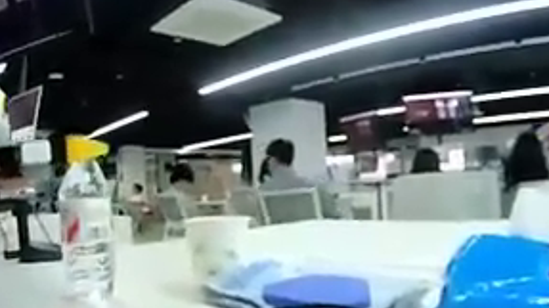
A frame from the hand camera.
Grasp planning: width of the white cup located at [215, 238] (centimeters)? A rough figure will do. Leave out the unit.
5
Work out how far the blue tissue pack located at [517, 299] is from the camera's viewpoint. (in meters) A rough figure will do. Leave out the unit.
0.21
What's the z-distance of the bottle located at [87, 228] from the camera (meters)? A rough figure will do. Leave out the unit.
0.42
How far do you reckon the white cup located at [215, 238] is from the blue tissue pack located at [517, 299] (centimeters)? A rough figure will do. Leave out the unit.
31
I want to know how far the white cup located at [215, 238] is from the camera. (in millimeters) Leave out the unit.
434
